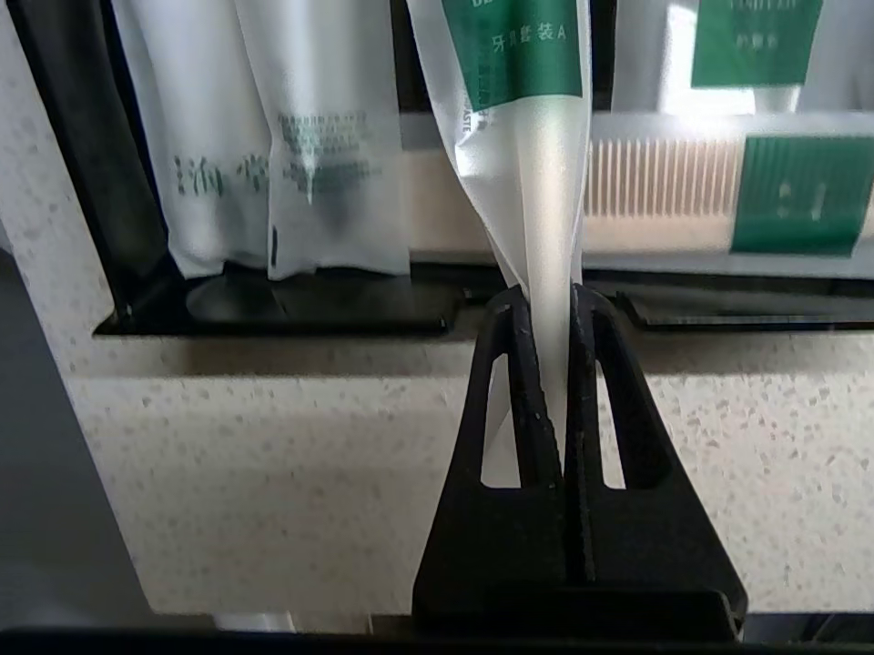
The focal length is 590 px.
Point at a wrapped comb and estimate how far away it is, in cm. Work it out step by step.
Position in the image: (763, 196)
Edge pixels: (801, 275), (804, 112)
Apparent size = sqrt((804 - 801)^2 + (275 - 112)^2) = 163 px
True size ≈ 3.8 cm
Depth = focal length * true size / apparent size = 590 * 3.8 / 163 = 13.8 cm
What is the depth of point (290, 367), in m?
0.198
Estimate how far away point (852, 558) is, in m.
0.232
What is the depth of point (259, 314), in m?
0.139
